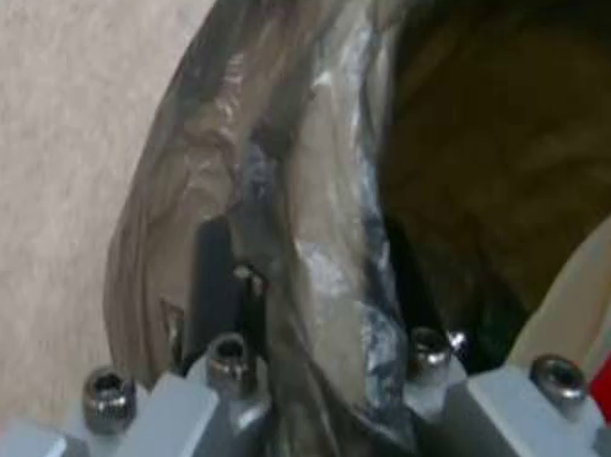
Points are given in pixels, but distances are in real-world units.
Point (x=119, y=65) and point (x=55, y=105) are 2 inches apart.
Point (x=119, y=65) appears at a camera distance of 15 inches.
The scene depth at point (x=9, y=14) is 15 inches.
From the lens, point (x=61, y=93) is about 15 inches away.
